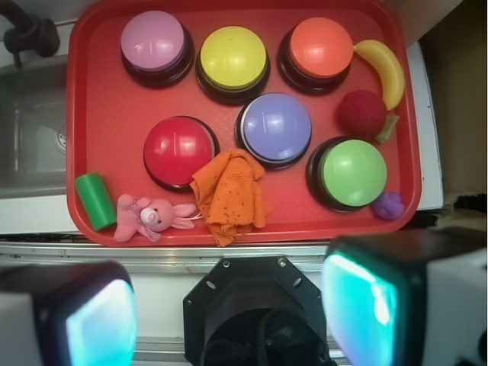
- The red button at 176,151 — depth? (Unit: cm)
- 26.6 cm.
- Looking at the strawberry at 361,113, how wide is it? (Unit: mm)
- 64 mm.
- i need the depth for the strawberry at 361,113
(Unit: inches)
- 10.2 in.
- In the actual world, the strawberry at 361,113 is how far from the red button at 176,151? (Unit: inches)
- 7.9 in.
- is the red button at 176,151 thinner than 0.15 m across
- Yep.
